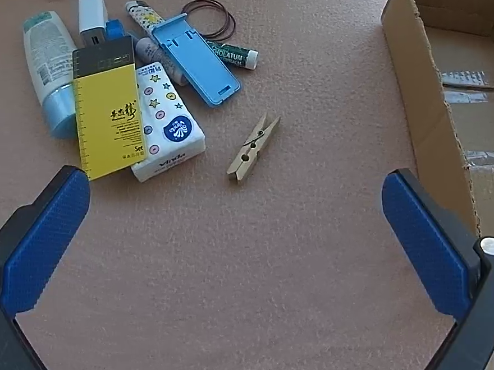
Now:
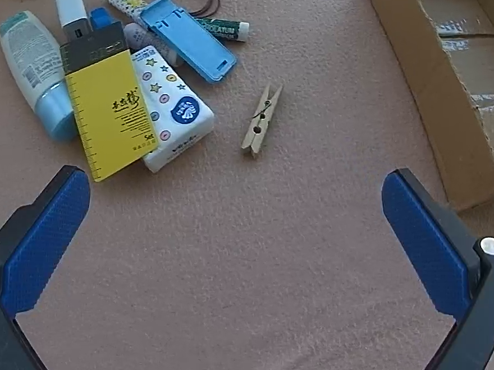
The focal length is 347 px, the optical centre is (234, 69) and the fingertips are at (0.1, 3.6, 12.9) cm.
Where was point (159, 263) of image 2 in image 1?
[129, 266]
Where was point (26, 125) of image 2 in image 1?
[33, 119]
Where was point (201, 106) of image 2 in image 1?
[194, 127]
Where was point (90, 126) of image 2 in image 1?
[87, 130]
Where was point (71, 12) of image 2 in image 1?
[90, 19]
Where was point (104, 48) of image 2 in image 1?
[112, 59]
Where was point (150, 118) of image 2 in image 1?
[143, 131]
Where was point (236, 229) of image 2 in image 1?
[207, 249]
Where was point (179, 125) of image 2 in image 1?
[170, 142]
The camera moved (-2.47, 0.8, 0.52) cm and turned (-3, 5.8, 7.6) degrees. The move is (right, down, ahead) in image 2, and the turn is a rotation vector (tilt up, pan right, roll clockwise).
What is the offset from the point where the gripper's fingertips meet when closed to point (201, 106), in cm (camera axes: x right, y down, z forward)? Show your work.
Match in image 1: (194, 127)
Lens distortion: small
Corrected for the turn = (194, 127) rotated by (3, -5.8, -7.6) degrees = (165, 116)
Shift in x = 165 - 201 = -36 px
Pixels from centre = 165 - 234 = -69 px
Depth = (focal length * move right - pixels from centre * move ahead) / shift = (347 * (-2.47) - (-69) * 0.52) / (-36) = (-857.09 - (-35.88)) / (-36) = -821.21 / (-36) = 22.8 cm
Right of the camera = (x - centre x) * depth / focal length = (201 - 234) * 22.8 / 347 = -2.2 cm
Down from the camera = (y - centre y) * depth / focal length = (106 - 69) * 22.8 / 347 = 2.4 cm
From the fingertips = (right, down, depth) - fingertips = (-2.2, 2.4, 22.8) - (0.1, 3.6, 12.9) = (-2.3, -1.2, 9.9) cm
Would the fingertips close on that exact spot? no
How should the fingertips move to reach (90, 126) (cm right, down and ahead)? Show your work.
Match in image 1: (87, 130)
Lens distortion: noticeable, but triangulation still works here
Corrected for the turn = (87, 130) rotated by (3, -5.8, -7.6) degrees = (54, 136)
Shift in x = 54 - 90 = -36 px
Pixels from centre = 54 - 234 = -180 px
Depth = (focal length * move right - pixels from centre * move ahead) / shift = (347 * (-2.47) - (-180) * 0.52) / (-36) = (-857.09 - (-93.6)) / (-36) = -763.49 / (-36) = 21.2 cm
Right of the camera ≈ -9.5 cm
Down from the camera ≈ 3.8 cm
From the fingertips = (right, down, depth) - fingertips = (-9.5, 3.8, 21.2) - (0.1, 3.6, 12.9) = (-9.6, 0.2, 8.3) cm
Would the fingertips close on that exact spot? no
